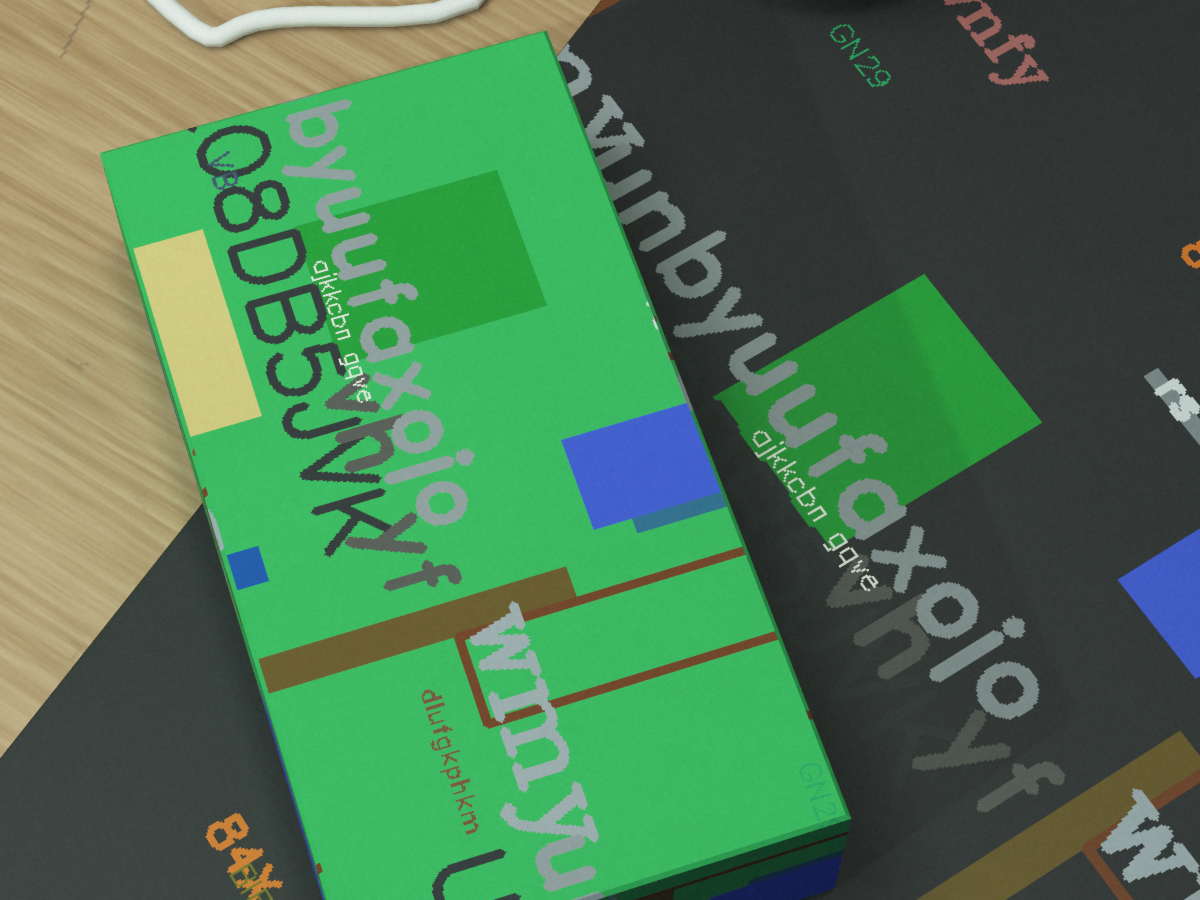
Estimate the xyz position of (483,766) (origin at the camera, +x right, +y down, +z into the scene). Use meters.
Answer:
(-0.020, 0.055, 0.527)

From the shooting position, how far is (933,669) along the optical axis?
0.579 metres

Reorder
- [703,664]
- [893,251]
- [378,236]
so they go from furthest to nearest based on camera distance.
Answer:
[893,251], [378,236], [703,664]

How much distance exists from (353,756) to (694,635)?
6.4 centimetres

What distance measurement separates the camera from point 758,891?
545mm

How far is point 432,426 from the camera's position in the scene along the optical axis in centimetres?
55.6

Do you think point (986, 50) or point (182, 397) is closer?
point (182, 397)

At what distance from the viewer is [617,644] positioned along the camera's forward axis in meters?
0.537

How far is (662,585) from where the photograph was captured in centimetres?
54.2

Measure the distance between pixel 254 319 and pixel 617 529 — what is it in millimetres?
80

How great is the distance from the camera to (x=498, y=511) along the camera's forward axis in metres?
0.548

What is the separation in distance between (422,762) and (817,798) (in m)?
0.068

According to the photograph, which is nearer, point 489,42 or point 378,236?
point 378,236

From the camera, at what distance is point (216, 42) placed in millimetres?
637

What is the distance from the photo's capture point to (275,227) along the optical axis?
22.60 inches

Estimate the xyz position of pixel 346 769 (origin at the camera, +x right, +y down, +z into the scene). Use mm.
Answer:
(-44, 55, 527)

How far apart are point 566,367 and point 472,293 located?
0.077 feet

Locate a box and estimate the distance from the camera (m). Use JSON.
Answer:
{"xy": [470, 501], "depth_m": 0.549}
